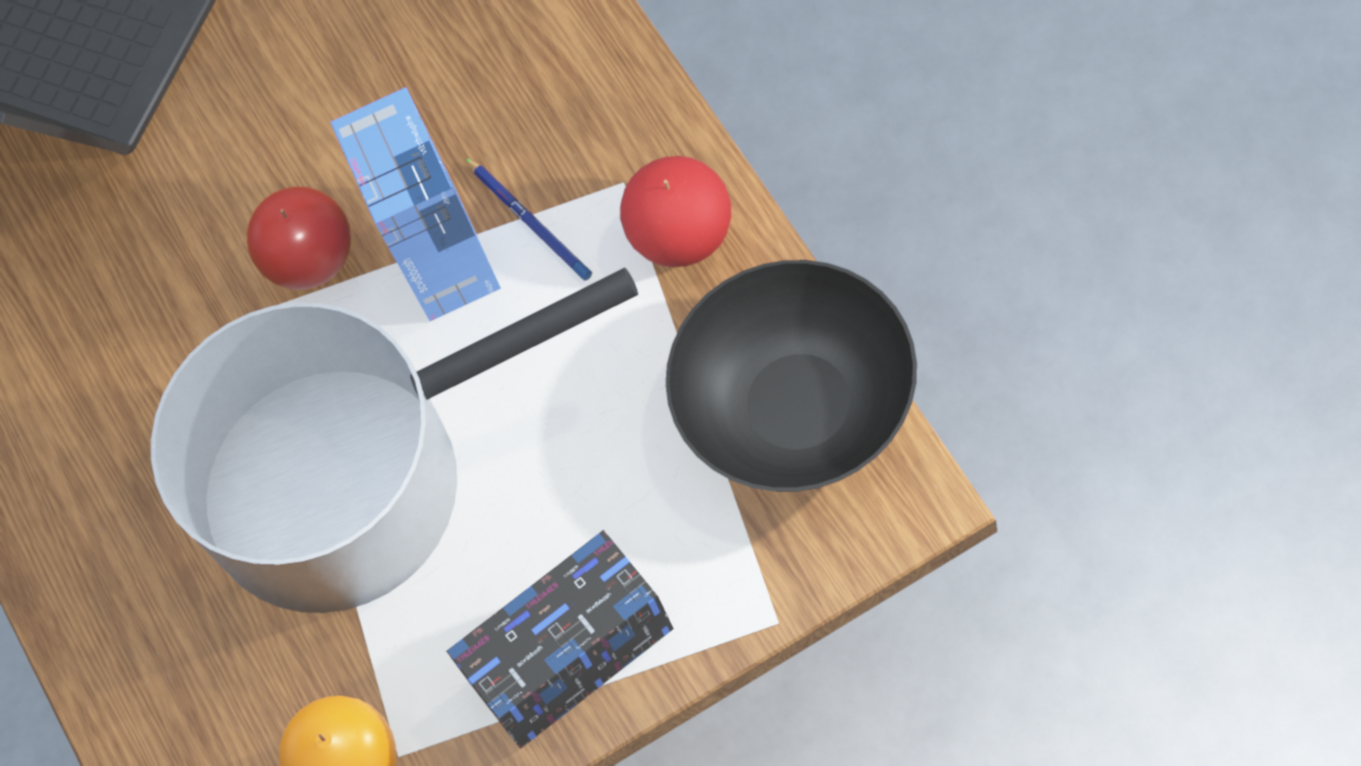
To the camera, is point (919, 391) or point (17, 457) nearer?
point (17, 457)

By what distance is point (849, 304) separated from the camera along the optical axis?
203.2 centimetres

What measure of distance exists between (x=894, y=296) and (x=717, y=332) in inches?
36.71

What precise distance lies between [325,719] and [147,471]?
0.290 metres

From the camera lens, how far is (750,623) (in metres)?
1.977

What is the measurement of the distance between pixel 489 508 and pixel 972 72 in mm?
1185

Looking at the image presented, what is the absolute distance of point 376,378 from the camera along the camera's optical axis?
209.4cm

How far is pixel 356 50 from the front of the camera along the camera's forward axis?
2219 mm

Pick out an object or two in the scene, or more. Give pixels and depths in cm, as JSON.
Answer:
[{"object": "pencil", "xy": [531, 221], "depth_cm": 212.2}, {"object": "pot", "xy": [326, 445], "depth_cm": 207.8}]

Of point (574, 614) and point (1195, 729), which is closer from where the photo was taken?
point (574, 614)

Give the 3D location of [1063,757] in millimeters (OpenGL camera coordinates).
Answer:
(376, -368, -2726)

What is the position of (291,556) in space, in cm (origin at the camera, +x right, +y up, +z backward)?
(-28.7, -12.8, -204.6)

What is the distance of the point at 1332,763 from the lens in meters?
2.684

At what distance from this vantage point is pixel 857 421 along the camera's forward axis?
202.1 centimetres

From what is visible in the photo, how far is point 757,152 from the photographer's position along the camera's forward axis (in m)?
3.044

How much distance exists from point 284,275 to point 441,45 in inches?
9.74

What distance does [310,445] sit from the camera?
6.824 feet

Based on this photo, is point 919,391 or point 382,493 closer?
point 382,493
